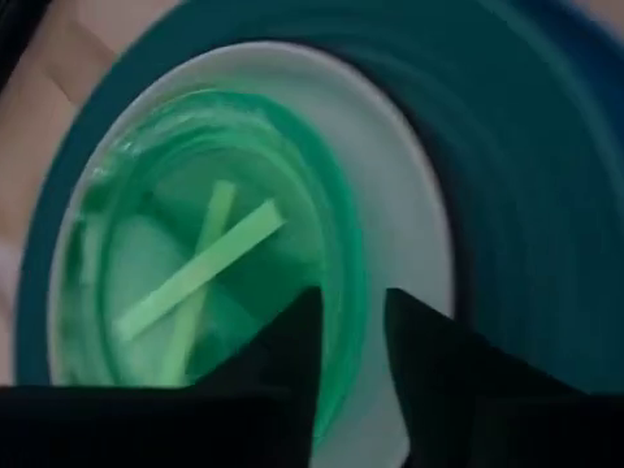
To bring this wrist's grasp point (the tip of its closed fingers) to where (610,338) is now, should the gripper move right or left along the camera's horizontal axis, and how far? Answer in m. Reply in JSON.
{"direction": "right", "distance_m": 0.067}

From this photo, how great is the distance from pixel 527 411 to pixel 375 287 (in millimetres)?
87

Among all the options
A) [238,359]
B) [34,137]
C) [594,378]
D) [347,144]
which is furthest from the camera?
[34,137]

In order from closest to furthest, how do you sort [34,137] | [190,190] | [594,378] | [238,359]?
[238,359], [594,378], [190,190], [34,137]

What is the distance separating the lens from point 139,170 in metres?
0.185

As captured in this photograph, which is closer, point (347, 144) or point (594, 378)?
point (594, 378)

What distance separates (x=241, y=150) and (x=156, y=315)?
7.5 cm

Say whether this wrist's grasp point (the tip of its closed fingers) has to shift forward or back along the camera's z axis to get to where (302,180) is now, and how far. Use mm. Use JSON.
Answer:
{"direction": "forward", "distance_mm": 39}

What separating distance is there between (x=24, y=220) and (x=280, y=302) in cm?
24.7

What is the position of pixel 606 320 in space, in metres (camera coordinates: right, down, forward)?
(0.079, 0.023, 0.109)

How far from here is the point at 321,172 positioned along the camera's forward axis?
0.145 metres

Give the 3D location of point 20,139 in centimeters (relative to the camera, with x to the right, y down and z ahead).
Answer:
(-21.5, -6.9, 31.4)

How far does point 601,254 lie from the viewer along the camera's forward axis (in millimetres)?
111

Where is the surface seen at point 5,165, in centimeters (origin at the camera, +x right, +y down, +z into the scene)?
(-23.0, -5.1, 31.9)

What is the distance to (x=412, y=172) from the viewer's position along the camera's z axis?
13.2cm

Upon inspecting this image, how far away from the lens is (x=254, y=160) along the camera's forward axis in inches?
6.25

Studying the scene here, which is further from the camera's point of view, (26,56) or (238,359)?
(26,56)

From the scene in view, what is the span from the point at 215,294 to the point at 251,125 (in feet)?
0.215

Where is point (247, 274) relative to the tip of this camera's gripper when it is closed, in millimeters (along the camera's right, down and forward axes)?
(-36, -5, 45)

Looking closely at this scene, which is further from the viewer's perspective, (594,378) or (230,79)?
(230,79)

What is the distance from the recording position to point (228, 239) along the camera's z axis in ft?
0.525

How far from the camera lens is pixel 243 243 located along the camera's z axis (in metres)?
0.156

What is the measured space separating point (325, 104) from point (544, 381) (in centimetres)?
11.6

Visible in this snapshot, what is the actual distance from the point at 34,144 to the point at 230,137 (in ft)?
0.716

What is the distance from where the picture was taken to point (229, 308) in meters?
0.155

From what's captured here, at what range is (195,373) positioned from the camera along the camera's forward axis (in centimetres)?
15.7

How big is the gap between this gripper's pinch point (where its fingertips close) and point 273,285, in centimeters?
4.6
